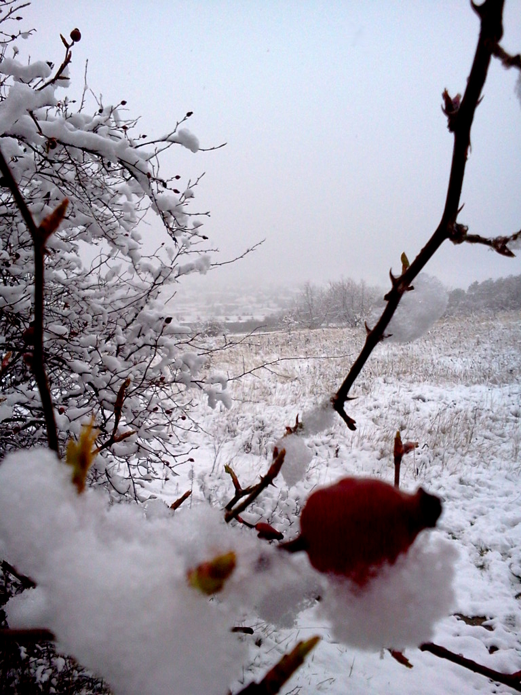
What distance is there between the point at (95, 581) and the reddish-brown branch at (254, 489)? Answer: approx 4.5 cm
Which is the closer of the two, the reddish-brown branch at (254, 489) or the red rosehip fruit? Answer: The red rosehip fruit is in front.
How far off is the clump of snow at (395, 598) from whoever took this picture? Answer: Looks like 6.4 cm.
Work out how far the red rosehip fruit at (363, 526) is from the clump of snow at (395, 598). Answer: Somewhere around 1.2 cm.
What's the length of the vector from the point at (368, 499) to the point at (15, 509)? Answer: Just about 4.6 cm.
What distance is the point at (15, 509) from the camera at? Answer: Approximately 5.8 cm.
